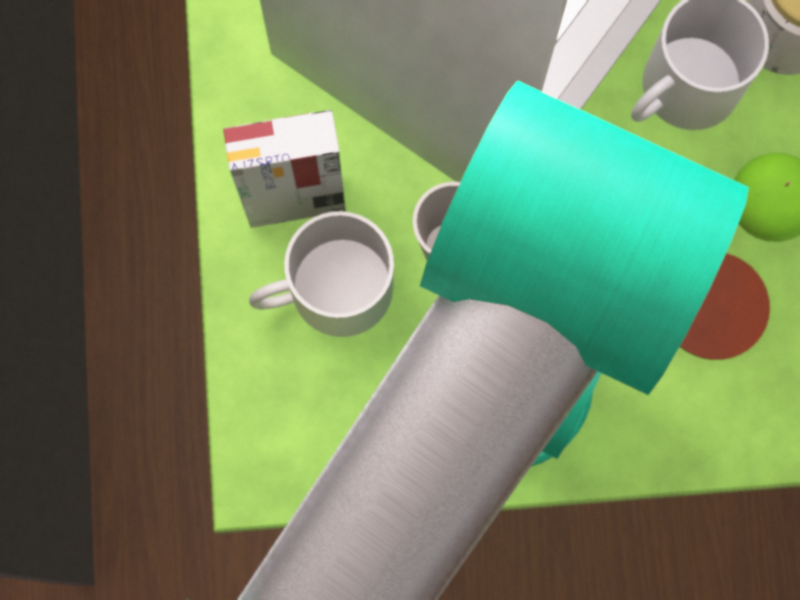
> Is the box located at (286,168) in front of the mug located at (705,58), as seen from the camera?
yes
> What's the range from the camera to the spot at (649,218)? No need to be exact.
The depth is 0.7 m.
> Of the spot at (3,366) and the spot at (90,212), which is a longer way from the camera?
Looks like the spot at (90,212).
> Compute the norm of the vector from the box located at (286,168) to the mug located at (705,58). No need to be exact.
0.4 m or so.
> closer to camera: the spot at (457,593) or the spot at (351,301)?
The spot at (351,301), it seems.
